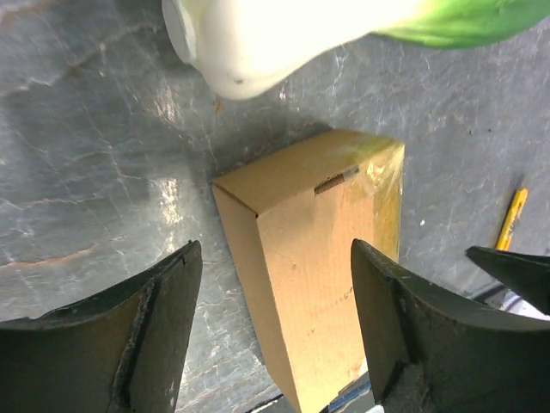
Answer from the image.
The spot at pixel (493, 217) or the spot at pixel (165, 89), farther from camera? The spot at pixel (493, 217)
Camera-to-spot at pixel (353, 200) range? 0.173 metres
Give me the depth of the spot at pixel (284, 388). 0.240 metres
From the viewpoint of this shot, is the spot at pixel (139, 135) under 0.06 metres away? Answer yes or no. No
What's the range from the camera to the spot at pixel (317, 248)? 0.173 metres
